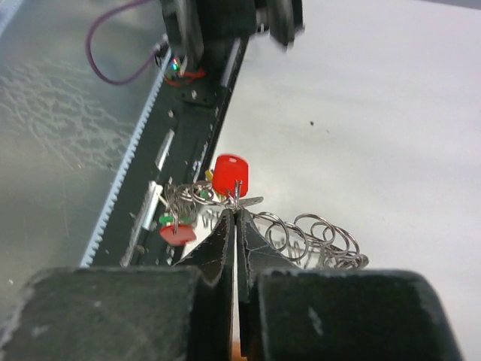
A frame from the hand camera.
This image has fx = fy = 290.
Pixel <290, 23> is 13 inches above the table.
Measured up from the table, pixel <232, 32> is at 11 inches.
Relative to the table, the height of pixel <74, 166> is 0 inches.
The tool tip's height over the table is 11 inches.
